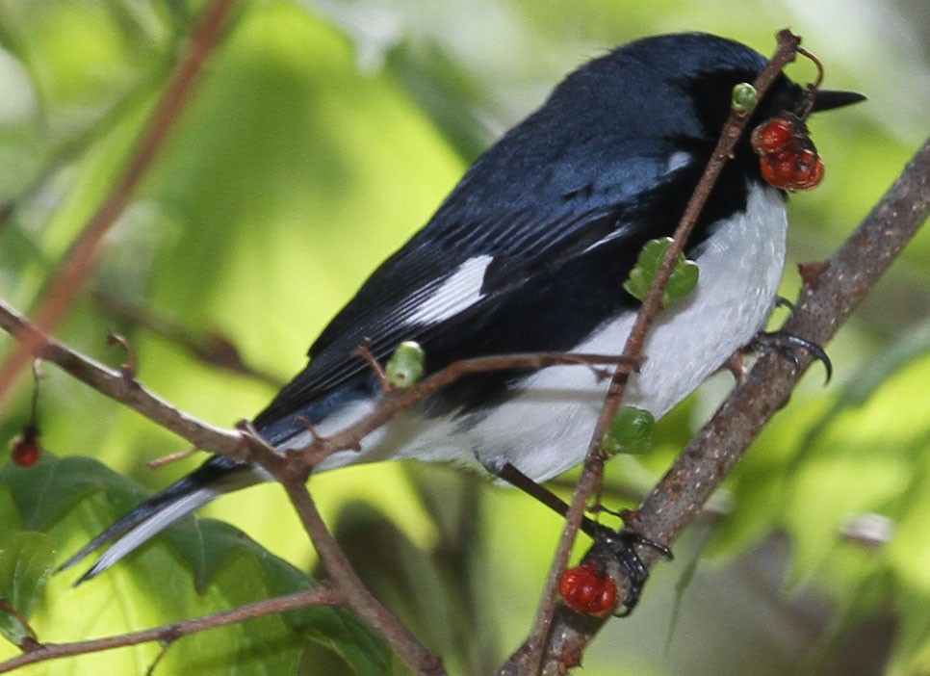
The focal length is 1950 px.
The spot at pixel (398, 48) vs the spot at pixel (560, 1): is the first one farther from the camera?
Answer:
no
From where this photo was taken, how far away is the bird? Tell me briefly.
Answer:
Maybe 0.248 metres.
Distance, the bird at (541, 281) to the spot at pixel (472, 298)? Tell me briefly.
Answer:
Approximately 0.009 metres.
